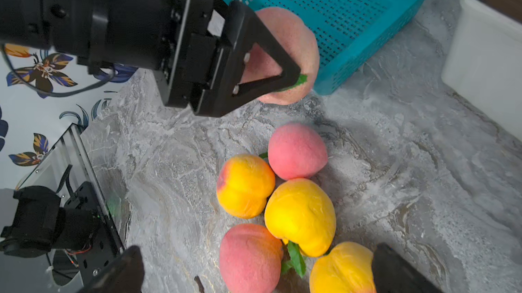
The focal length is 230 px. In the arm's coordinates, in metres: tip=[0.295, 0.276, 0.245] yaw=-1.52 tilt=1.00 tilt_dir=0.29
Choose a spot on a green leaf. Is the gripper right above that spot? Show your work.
Green leaf: pixel (294, 250)
Going straight down, the gripper lands at: (319, 261)
Error right in the picture ≈ -0.026 m
Error up in the picture ≈ 0.009 m
Picture right, in the arm's axes = (cos(yaw), sin(yaw)) = (cos(-1.52), sin(-1.52)) = (0.051, -0.999)
Picture up, in the arm's axes = (-sin(yaw), cos(yaw)) = (0.999, 0.051)
Move = error right * picture right + error up * picture up = -0.026 * (0.051, -0.999) + 0.009 * (0.999, 0.051) = (0.008, 0.026) m
Target = tip + move = (0.295, 0.276) + (0.008, 0.026) = (0.303, 0.302) m
Length of the move = sqrt(0.008^2 + 0.026^2) = 0.027 m
Lined up (within 0.02 m)? 0.027 >= 0.02, so no
